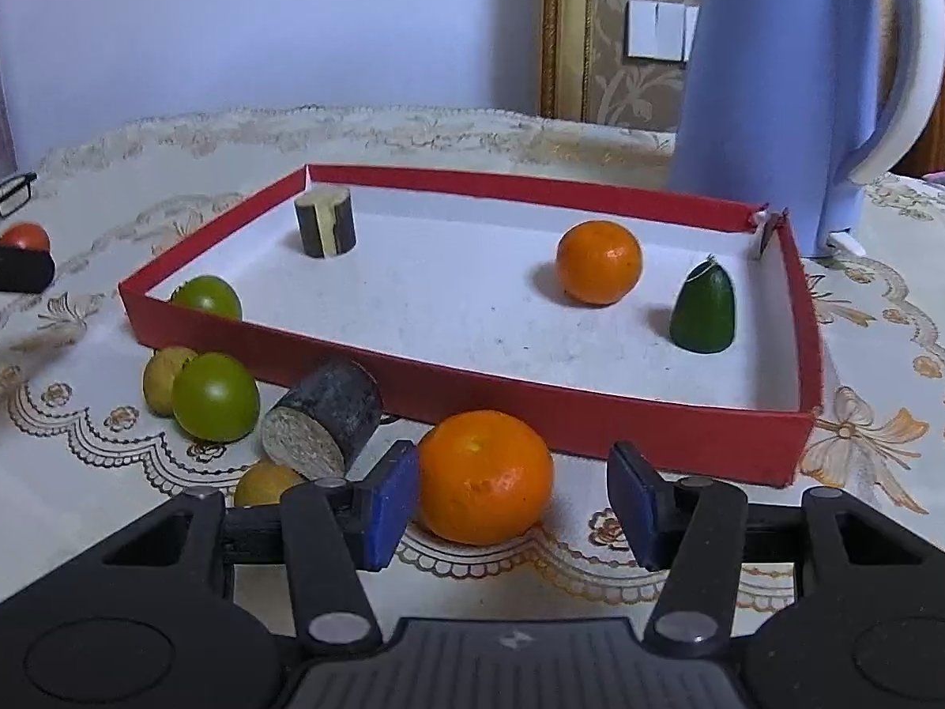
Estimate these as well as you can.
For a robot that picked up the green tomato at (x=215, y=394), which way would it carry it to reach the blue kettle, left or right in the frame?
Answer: right
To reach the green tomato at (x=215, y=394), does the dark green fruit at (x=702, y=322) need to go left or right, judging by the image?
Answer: left
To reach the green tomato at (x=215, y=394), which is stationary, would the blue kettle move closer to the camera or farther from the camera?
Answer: closer
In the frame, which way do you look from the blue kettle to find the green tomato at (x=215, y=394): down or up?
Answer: down
